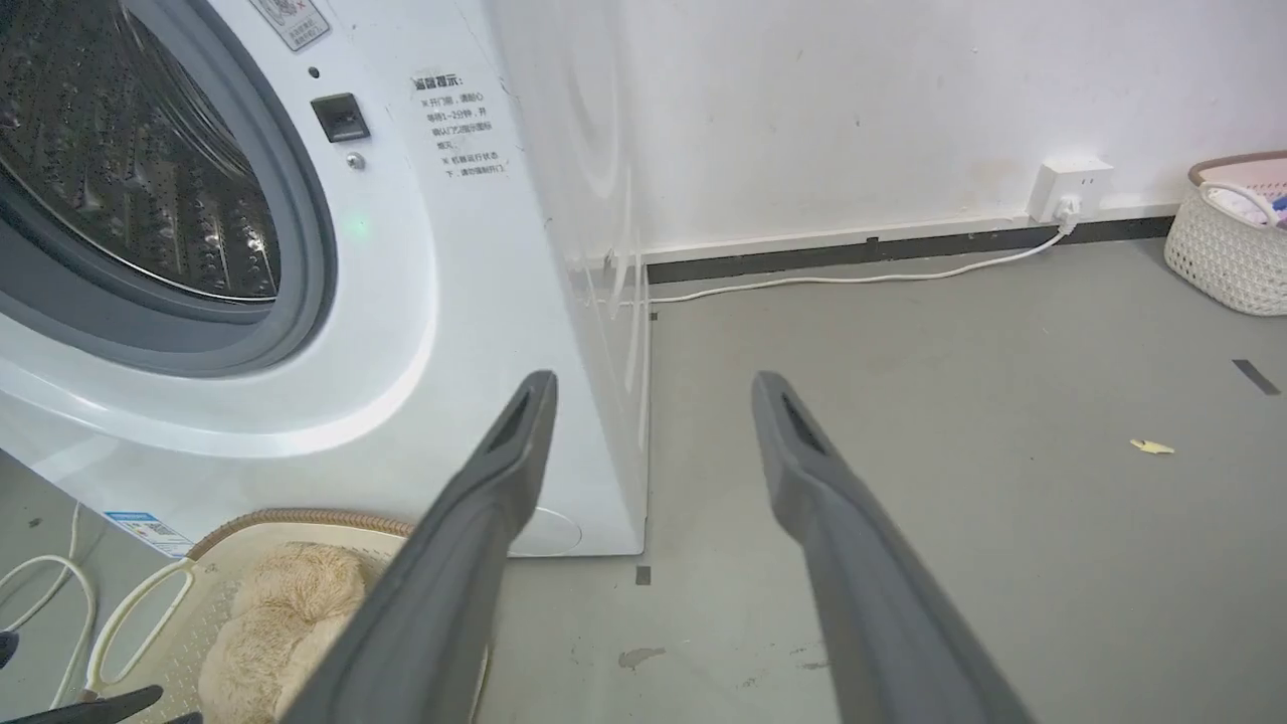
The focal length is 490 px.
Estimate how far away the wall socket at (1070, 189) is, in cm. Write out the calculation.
True size ≈ 11.3 cm
Edge pixels: (1032, 192), (1109, 186)
Size in the image = √((1109 - 1032)² + (192 - 186)²) = 77 px
Depth = focal length × true size / size in the image = 490 × 11.3 / 77 = 71.9 cm
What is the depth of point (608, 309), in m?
0.418
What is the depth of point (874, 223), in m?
0.817
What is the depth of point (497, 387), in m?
0.347
